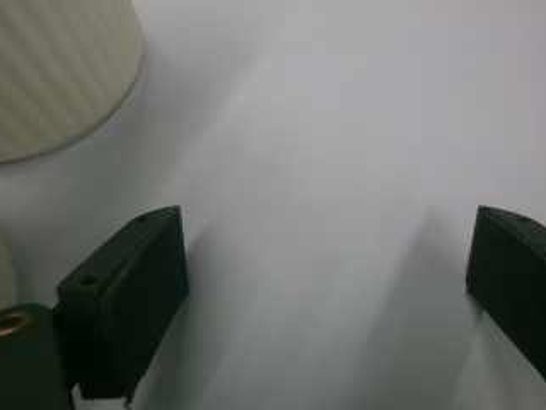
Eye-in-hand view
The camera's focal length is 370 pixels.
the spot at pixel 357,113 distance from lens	127 mm
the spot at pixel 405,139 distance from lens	122 mm
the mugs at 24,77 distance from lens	96 mm
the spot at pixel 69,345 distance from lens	62 mm
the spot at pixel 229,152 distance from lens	121 mm
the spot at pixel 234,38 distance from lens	145 mm
